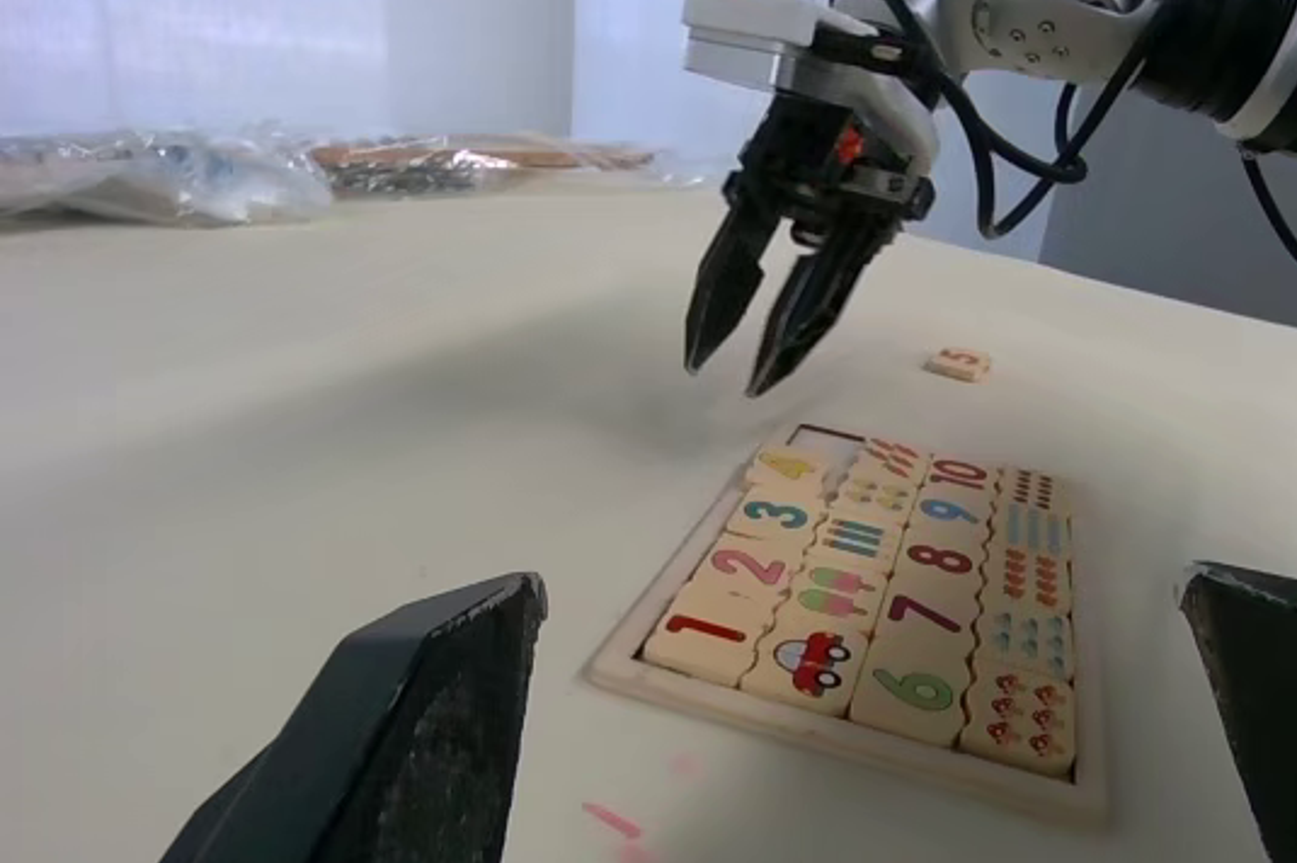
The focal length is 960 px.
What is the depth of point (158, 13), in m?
0.83
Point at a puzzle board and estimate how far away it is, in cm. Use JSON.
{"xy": [869, 604], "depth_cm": 29.8}
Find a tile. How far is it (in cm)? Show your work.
Location: (810, 653)
Endpoints: (761, 646), (858, 675)
Span in the image = √((858 − 761)² + (675 − 646)²) = 101 px
True span ≈ 2.8 cm
Depth = focal length × true span ÷ span in the image = 960 × 2.8 ÷ 101 = 26.6 cm
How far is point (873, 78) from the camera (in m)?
0.33
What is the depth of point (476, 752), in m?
0.08
